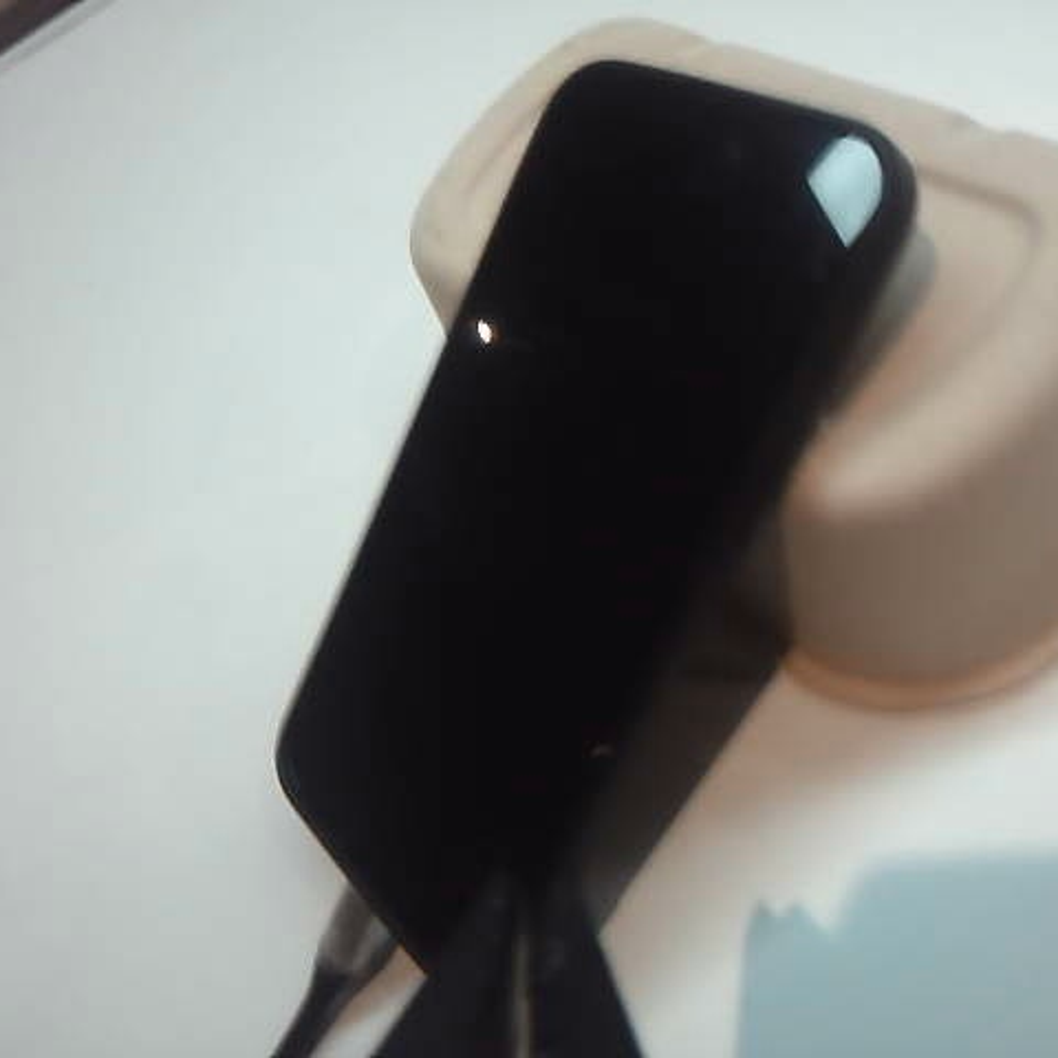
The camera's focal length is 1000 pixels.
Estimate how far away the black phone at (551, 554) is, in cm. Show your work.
Physical span: about 15.9 cm
Opposite edges: (385, 919), (760, 97)
Span in the image = sqrt((760 - 385)^2 + (919 - 97)^2) = 903 px
Distance from the camera = focal length * physical span / span in the image = 1000 * 15.9 / 903 = 17.6 cm
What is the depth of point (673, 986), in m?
0.183
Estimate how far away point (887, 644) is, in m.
0.178
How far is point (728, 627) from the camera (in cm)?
21.0
